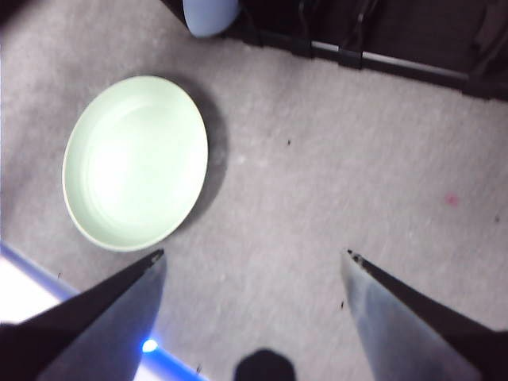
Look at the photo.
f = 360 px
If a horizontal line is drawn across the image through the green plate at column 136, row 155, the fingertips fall below it.
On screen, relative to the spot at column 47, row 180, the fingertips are lower.
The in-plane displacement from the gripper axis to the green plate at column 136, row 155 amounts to 15.1 centimetres left and 4.7 centimetres down.
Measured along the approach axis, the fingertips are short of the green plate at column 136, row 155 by 32.0 centimetres.
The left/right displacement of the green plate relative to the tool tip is 15.1 centimetres left.
